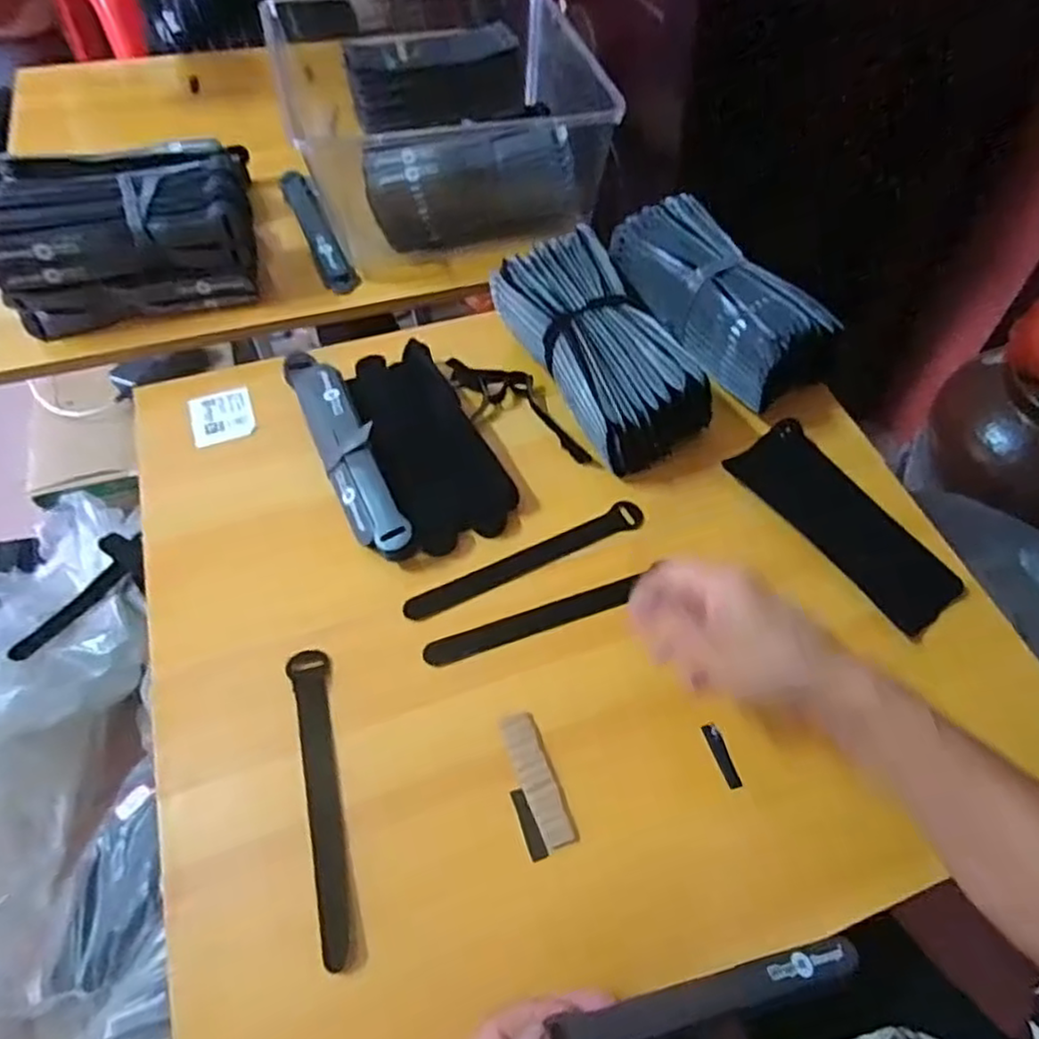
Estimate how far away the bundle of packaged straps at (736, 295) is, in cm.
60.8
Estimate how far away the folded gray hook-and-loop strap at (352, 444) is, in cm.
54.1
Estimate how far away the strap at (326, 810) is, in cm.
42.3
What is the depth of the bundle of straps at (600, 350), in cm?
57.1
